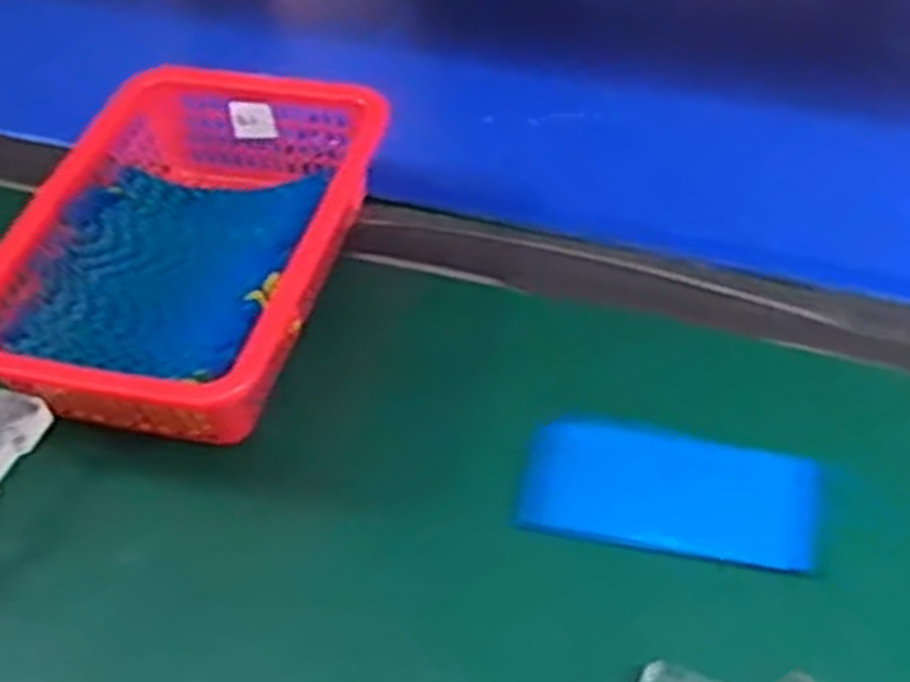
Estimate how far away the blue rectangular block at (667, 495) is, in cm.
48.5
